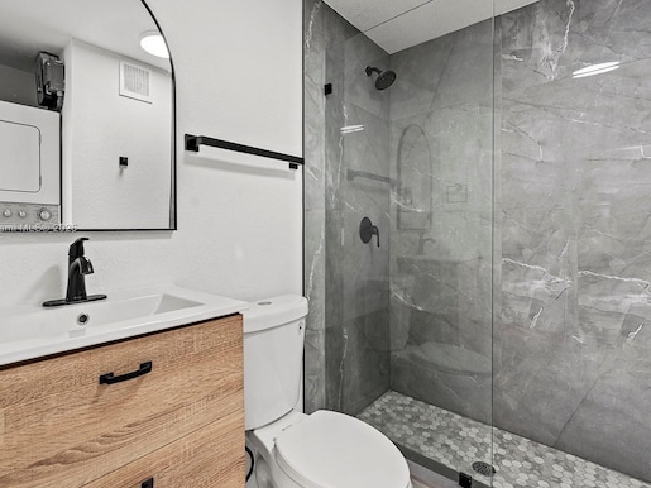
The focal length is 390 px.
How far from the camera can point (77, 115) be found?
1.14m

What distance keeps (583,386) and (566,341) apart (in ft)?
0.71

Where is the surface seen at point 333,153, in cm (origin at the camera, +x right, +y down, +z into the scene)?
(4, -48, 207)

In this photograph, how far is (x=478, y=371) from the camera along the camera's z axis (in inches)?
68.1

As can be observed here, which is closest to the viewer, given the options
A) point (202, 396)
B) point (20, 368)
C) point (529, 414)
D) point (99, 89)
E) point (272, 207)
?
point (20, 368)

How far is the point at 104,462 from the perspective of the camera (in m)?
0.82

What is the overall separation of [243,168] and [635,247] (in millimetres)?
1826

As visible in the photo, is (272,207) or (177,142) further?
(272,207)

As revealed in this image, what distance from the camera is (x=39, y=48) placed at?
1.08m

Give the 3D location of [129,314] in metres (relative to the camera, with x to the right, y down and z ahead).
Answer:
(-0.59, 0.21, 1.18)

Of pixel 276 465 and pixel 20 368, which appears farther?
pixel 276 465

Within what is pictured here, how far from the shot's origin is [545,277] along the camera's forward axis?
208 cm

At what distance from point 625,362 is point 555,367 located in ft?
0.97

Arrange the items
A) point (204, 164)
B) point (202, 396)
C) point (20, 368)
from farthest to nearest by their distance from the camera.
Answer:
point (204, 164), point (202, 396), point (20, 368)

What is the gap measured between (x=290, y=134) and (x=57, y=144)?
1003 millimetres

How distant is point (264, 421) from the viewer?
144cm

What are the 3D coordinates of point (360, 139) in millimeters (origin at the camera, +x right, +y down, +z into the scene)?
(181, -538, 2000)

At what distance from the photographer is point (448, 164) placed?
5.72 ft

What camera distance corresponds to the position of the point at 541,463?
194 cm

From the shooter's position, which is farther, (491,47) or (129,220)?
(491,47)

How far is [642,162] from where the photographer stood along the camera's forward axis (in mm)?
1818

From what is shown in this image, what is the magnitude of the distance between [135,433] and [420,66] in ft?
5.80

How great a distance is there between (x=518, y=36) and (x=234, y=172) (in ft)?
5.78
